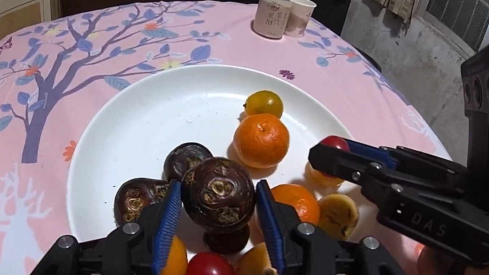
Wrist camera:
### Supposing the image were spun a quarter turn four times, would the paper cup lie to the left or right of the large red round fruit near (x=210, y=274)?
right

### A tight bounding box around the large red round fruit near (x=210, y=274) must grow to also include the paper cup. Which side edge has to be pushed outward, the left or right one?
right

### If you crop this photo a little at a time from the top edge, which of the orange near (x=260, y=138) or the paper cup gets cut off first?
the paper cup

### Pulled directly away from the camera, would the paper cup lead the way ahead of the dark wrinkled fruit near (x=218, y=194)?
yes

